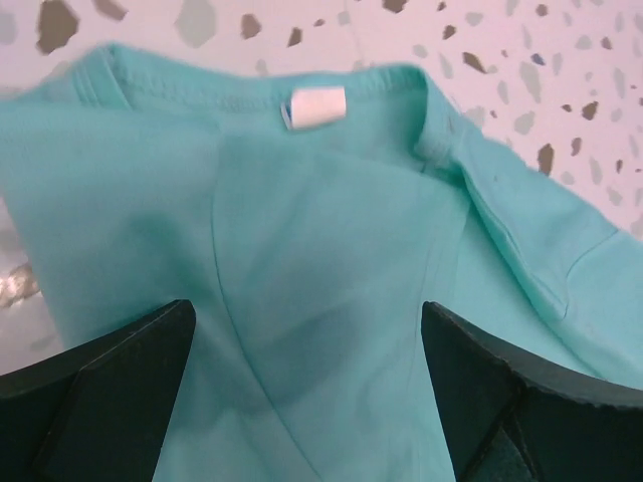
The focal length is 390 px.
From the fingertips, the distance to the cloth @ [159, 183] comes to 7.2 centimeters.
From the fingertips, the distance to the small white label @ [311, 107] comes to 8.9 centimeters.
